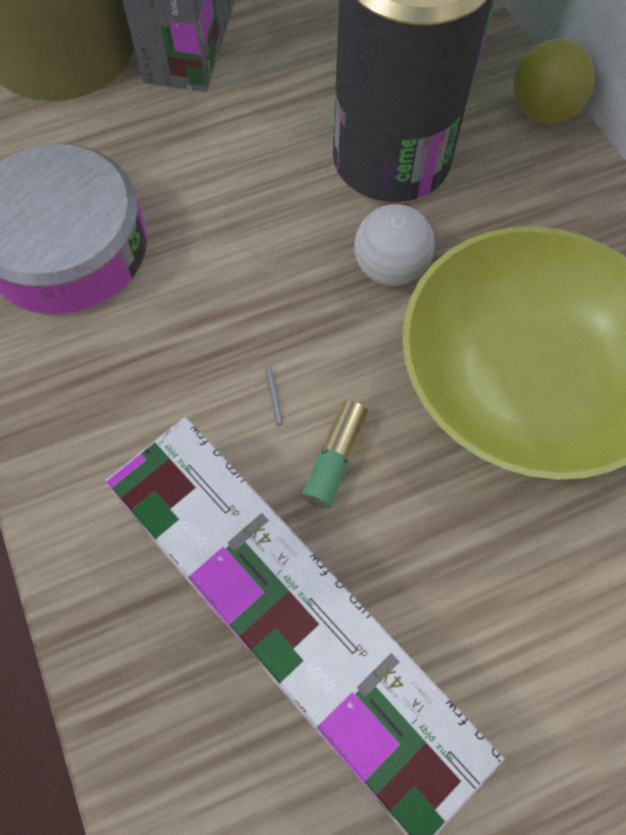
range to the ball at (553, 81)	415 mm.
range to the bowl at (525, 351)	388 mm.
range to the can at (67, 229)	378 mm.
